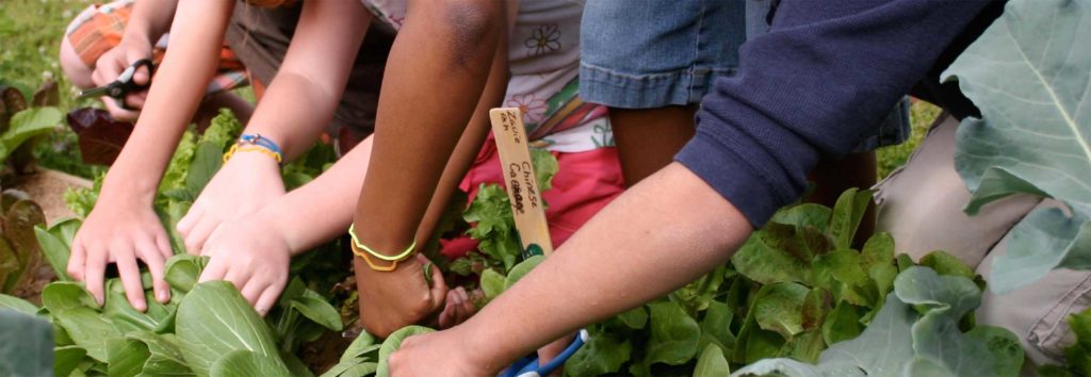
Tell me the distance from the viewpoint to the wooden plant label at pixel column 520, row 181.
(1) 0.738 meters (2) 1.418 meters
2

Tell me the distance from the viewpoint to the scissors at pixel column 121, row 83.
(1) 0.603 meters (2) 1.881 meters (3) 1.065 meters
2

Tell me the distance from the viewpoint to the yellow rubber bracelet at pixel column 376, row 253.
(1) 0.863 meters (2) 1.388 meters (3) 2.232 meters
2

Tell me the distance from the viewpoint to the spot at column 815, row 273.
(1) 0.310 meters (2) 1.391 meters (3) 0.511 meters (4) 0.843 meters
2

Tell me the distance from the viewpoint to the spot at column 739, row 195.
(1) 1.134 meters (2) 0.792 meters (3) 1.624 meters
1

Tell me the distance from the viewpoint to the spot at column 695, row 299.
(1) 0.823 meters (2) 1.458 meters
2

